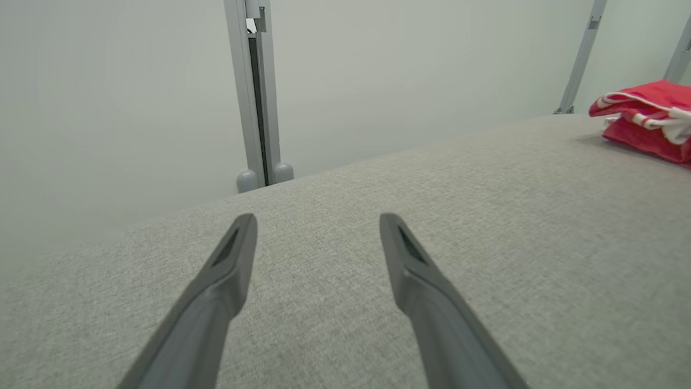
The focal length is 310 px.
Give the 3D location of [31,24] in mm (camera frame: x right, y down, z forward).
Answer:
(-382, -209, 334)

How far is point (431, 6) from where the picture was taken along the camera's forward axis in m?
0.64

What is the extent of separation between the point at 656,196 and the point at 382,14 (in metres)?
0.51

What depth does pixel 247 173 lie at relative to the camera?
1.891 feet

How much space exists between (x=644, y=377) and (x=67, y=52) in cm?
59.3

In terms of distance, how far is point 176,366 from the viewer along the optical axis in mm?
52

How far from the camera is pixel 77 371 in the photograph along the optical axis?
110mm

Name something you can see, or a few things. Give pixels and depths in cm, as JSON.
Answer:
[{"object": "garment", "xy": [666, 118], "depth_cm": 30.0}]

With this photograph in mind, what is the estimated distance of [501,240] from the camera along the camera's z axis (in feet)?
0.62

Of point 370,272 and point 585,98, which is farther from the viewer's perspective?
point 585,98

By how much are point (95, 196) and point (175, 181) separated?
0.12m

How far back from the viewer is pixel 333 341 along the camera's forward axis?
12.6 centimetres

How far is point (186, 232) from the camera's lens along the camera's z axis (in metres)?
0.20

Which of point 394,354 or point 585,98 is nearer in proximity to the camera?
point 394,354

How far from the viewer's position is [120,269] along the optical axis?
0.544 feet

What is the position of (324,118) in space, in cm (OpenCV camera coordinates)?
(-4.3, -15.1, 61.4)

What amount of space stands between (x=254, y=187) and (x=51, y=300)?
1.488 ft

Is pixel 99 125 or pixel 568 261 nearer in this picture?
pixel 568 261
